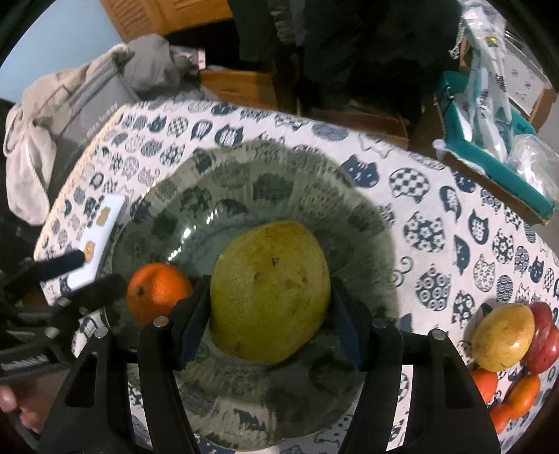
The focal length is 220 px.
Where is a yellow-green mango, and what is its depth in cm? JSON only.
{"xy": [270, 290], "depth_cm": 8.3}
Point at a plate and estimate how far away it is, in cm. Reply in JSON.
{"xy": [244, 174], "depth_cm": 22.6}
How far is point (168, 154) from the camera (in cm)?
26.5
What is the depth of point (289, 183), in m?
0.210
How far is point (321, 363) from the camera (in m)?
0.136
